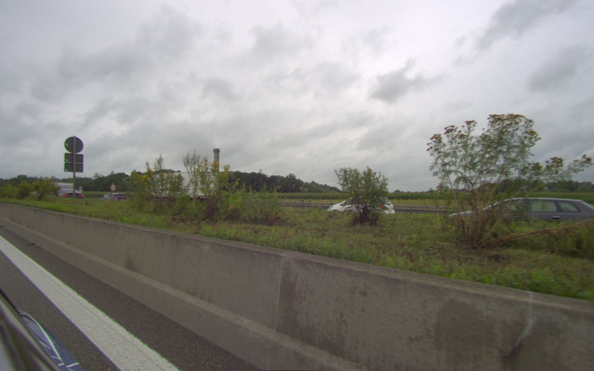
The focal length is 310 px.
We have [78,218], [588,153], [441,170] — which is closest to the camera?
[588,153]

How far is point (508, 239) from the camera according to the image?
9.84 feet

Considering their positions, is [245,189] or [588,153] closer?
[588,153]

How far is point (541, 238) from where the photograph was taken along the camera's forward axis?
9.50 ft

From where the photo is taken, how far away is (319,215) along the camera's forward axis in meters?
5.59

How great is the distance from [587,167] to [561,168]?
183 millimetres

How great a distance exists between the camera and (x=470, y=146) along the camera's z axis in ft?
11.2

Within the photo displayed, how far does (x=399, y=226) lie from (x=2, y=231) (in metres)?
14.6

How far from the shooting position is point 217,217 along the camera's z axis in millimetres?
6287

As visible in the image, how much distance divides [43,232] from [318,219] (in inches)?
301

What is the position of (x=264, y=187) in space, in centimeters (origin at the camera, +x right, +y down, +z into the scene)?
(-48, 5, 536)

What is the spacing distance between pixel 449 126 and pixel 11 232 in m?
14.3

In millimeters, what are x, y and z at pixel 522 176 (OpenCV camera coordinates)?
(2433, -85, 3260)

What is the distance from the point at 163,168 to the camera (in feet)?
27.0

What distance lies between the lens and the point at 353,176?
16.2 ft

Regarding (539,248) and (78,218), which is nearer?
(539,248)

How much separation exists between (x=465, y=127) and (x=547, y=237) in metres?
1.27

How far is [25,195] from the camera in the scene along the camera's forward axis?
21135 millimetres

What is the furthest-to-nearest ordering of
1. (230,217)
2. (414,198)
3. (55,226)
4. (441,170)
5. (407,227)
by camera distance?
1. (414,198)
2. (55,226)
3. (230,217)
4. (407,227)
5. (441,170)

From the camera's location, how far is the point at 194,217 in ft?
22.2

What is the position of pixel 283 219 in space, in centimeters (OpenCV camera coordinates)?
(-16, 58, 530)

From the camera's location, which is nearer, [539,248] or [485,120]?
[539,248]

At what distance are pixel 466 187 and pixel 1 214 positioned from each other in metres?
18.2
